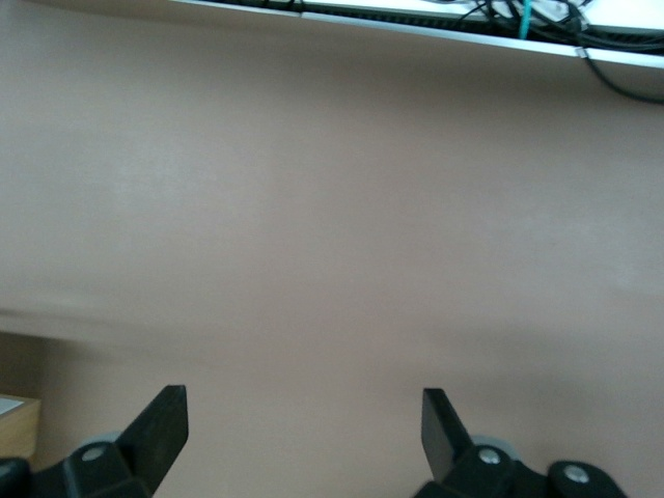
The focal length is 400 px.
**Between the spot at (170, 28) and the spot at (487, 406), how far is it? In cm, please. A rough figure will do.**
Roughly 65 centimetres.

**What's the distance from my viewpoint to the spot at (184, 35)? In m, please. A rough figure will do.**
Roughly 0.53 metres.

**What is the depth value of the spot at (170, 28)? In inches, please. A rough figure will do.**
Roughly 21 inches.

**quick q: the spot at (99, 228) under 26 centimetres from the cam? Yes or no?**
No.

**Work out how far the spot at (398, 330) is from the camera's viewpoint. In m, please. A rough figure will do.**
Roughly 0.53 metres.

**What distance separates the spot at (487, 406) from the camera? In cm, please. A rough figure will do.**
Roughly 53 centimetres.

